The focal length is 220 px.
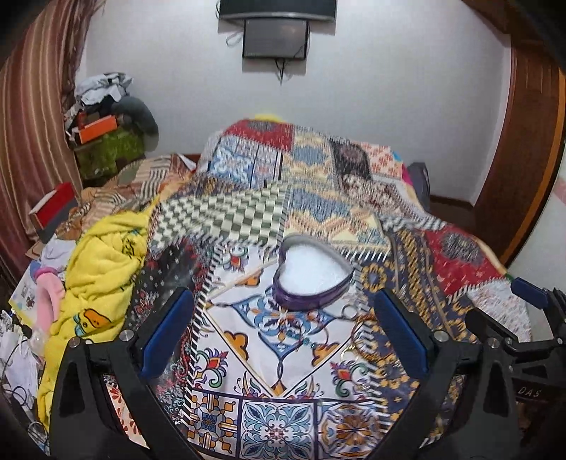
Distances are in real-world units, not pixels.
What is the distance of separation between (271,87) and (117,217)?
1265mm

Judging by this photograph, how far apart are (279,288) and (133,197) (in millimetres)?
824

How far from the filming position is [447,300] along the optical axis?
0.249 m

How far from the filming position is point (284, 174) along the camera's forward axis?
2.081 feet

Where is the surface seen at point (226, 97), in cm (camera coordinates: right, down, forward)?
(-39.4, -89.3, 125.9)

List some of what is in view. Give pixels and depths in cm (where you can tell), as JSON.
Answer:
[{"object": "crumpled yellow blanket", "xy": [99, 276]}, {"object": "patterned bedspread", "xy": [276, 357], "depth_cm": 18.5}, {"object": "heart-shaped purple box", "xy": [313, 274], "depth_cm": 26.3}, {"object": "red box", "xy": [53, 209]}]

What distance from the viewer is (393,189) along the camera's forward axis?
2.183 feet

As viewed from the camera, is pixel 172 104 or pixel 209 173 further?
pixel 172 104

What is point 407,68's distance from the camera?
3.378 ft

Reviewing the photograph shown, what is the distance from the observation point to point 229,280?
267 millimetres

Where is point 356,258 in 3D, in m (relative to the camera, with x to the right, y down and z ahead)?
(0.107, 0.044, 0.305)

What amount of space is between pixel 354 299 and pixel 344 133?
56.07 inches

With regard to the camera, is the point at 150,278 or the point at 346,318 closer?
the point at 346,318

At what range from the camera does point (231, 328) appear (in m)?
0.212

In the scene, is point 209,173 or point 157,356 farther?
point 209,173

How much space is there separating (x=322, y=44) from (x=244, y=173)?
1158mm

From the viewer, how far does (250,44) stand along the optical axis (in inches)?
38.19

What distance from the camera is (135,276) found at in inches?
13.66
